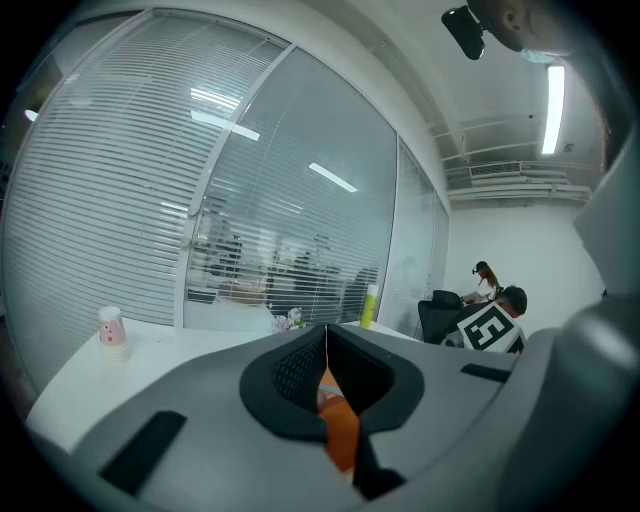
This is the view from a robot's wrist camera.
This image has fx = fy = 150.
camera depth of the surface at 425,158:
1538 mm
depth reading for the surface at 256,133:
463 mm
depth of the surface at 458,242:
2335 mm
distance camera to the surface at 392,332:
712 mm
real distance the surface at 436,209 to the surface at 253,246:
2386 mm
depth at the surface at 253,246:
510 mm
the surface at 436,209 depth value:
1826 mm
